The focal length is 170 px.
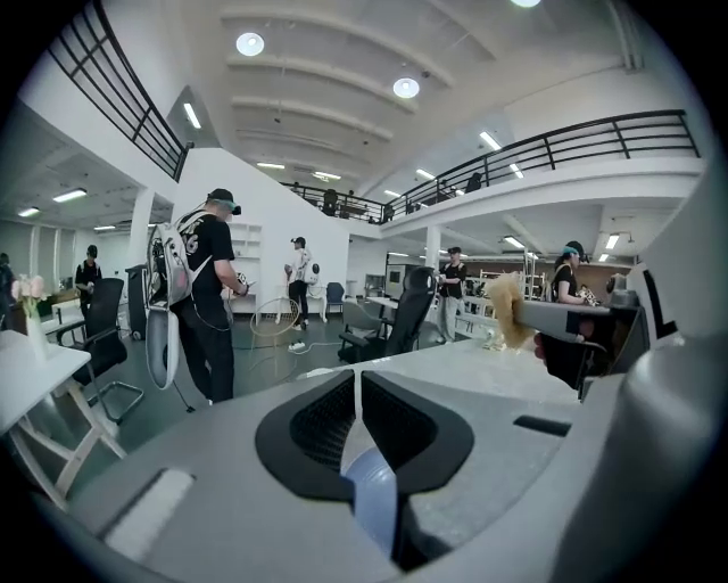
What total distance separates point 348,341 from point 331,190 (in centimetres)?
534.7

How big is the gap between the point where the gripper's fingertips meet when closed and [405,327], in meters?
1.067

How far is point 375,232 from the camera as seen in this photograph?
569.5 cm

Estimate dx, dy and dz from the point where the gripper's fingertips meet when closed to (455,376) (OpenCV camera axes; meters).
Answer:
(0.359, 0.297, 0.466)

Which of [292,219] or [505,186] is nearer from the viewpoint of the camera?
[505,186]

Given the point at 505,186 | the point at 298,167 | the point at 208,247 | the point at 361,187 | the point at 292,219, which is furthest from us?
the point at 361,187

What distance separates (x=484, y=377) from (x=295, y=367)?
5.912 feet

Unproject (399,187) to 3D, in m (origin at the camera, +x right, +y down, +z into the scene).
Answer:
(1.607, -4.200, 6.537)

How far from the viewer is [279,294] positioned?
3226 mm

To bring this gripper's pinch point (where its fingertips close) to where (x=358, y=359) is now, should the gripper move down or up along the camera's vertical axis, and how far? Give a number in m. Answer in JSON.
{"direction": "down", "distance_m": 0.448}

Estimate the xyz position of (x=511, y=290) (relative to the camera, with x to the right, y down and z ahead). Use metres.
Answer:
(0.163, 0.004, 0.151)

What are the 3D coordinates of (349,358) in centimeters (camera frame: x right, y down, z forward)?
(-9.0, 54.0, 123.7)

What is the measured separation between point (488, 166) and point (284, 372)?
522.2cm

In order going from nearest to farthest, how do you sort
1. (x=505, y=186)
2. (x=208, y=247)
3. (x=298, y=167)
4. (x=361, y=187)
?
(x=208, y=247)
(x=505, y=186)
(x=298, y=167)
(x=361, y=187)

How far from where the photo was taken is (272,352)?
198.7 centimetres

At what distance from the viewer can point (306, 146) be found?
191.36 inches

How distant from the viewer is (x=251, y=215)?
283.2cm

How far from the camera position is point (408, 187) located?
21.305ft

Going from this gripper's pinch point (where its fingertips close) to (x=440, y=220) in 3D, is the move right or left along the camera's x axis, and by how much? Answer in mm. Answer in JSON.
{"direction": "right", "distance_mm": 1839}

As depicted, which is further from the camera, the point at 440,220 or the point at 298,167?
the point at 298,167

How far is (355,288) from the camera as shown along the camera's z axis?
6.211m

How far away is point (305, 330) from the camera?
286.4 centimetres

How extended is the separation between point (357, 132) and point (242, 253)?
5.220 metres

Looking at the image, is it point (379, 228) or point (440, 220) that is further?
point (379, 228)

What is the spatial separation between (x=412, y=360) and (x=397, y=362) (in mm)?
73

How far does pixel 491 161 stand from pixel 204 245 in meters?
4.951

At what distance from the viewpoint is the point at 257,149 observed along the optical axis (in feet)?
14.861
